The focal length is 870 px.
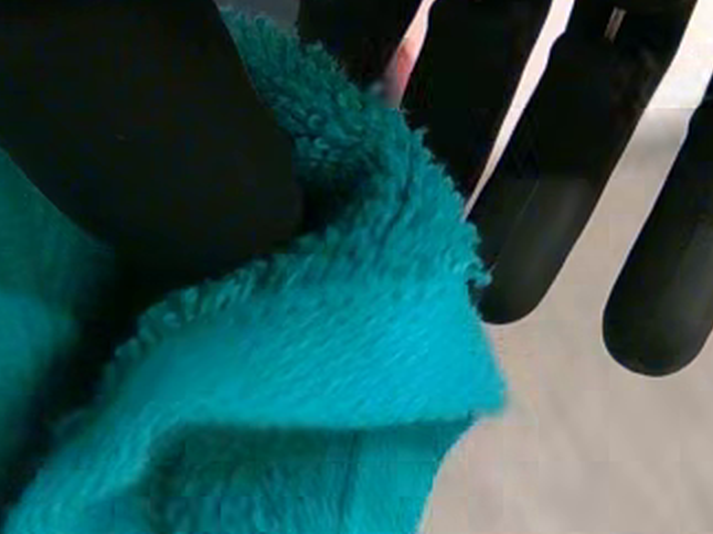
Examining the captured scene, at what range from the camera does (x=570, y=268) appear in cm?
77.2

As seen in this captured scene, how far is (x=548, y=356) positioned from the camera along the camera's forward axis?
721 millimetres

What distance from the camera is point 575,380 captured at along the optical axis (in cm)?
70.0

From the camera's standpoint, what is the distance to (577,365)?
2.322ft

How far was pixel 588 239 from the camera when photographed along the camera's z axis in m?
0.79

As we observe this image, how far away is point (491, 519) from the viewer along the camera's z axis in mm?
646

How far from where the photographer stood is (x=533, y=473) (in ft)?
2.16
